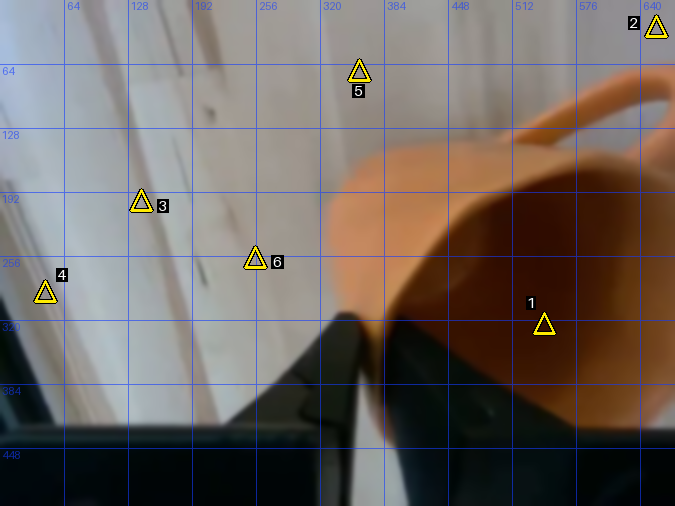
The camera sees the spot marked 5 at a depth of 19cm.
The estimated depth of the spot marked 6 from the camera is 22cm.
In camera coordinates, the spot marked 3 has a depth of 21cm.
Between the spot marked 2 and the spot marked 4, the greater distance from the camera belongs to the spot marked 4.
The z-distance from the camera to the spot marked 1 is 14cm.
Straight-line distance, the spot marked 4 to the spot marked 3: 7cm.
